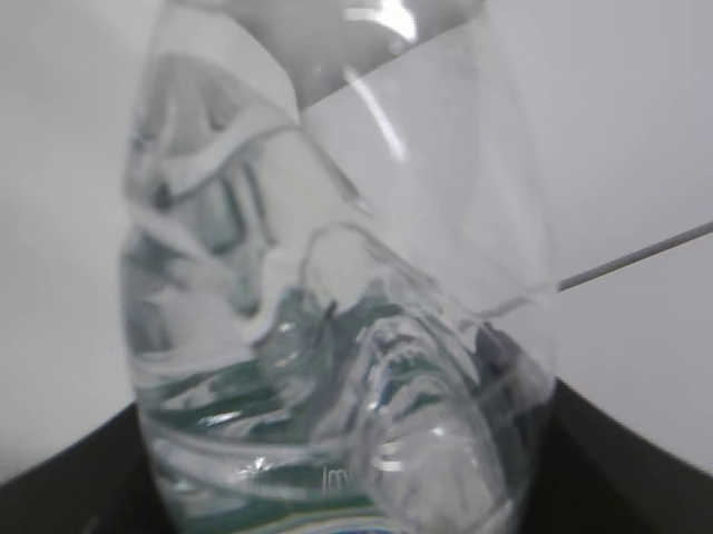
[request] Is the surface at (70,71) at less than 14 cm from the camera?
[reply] no
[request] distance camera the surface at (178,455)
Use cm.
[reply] 8.3 cm
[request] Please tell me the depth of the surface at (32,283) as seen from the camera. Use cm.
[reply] 24.9 cm
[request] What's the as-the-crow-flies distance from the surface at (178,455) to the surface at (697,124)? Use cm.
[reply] 31.3 cm
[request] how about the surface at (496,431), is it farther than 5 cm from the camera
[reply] yes
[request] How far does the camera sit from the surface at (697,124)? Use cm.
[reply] 29.5 cm
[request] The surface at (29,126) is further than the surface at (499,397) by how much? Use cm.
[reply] 19.0 cm
